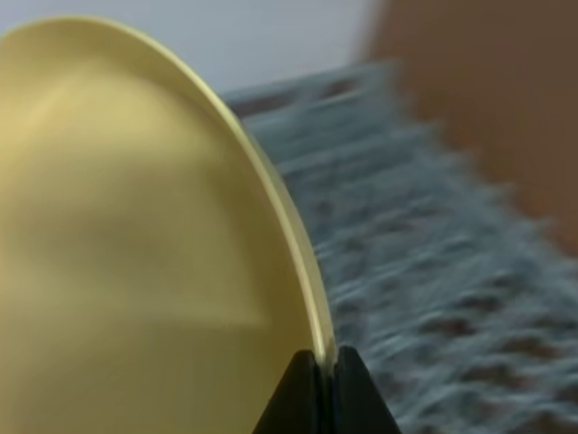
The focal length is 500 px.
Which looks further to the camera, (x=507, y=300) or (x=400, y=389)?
(x=507, y=300)

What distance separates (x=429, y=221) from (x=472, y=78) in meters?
0.207

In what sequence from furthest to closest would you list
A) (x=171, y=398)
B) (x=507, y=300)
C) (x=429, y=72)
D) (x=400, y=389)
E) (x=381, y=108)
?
(x=429, y=72)
(x=381, y=108)
(x=507, y=300)
(x=400, y=389)
(x=171, y=398)

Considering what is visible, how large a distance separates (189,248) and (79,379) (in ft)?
0.186

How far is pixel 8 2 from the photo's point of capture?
1.414 feet

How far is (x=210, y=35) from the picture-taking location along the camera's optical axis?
573mm

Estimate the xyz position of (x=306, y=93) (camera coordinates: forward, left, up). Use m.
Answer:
(0.549, -0.020, 0.138)

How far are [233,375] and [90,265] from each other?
0.058 meters

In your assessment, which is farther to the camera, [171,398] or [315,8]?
[315,8]

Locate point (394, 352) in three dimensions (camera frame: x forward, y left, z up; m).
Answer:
(0.424, -0.092, -0.117)

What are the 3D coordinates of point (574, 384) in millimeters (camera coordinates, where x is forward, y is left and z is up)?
(433, -259, -152)

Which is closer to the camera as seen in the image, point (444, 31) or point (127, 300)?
point (127, 300)

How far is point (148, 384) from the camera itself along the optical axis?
14.0 cm

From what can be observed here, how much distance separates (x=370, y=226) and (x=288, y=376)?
43.4cm

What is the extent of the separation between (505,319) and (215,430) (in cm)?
41.1

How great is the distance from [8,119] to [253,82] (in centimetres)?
52.8

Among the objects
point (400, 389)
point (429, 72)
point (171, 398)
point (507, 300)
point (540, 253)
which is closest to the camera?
point (171, 398)

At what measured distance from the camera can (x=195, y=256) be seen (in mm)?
133

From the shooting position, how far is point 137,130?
0.462 ft

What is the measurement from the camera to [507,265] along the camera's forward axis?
1.680ft

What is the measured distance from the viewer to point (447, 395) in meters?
0.407

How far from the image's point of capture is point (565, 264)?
528mm

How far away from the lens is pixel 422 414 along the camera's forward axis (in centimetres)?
39.3
